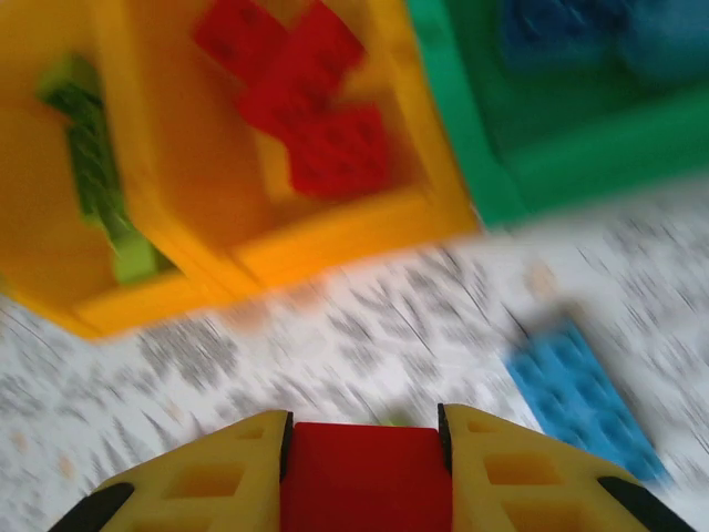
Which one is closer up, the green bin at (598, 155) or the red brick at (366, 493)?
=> red brick
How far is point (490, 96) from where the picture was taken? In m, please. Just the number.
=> 0.192
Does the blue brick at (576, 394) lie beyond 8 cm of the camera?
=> yes
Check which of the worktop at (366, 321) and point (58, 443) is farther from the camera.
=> point (58, 443)
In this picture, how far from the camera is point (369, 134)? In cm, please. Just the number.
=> 19.3
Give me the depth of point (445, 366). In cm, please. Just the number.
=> 20.5
